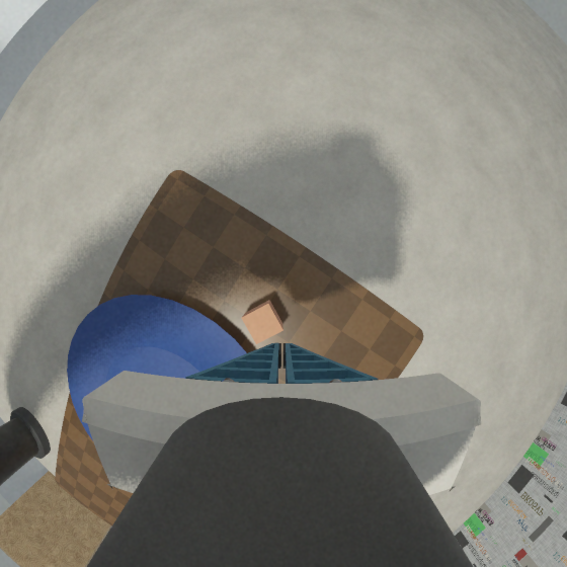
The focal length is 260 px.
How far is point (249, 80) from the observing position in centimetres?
21.5

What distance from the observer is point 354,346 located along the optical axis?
230 mm

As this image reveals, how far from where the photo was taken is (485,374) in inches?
9.25

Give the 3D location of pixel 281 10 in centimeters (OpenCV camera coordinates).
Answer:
(-0.2, -35.7, 20.7)

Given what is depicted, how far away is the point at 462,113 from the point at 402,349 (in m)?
0.290

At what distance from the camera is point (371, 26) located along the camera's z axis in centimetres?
21.0

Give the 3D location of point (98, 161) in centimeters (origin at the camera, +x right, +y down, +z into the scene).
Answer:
(-20.5, -13.5, 21.7)

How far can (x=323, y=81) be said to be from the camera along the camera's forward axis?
0.707ft

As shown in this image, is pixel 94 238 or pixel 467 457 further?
pixel 467 457

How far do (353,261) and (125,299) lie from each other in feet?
0.694

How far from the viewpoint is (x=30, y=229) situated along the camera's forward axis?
21.9 centimetres

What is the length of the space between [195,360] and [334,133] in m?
0.251

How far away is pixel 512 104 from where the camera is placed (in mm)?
216

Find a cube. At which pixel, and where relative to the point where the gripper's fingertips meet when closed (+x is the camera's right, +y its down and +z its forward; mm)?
(262,322), offset (-15, -10, 48)

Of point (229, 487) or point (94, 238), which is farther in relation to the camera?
point (94, 238)

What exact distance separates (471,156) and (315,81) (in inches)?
7.65

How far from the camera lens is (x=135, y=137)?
0.710 ft
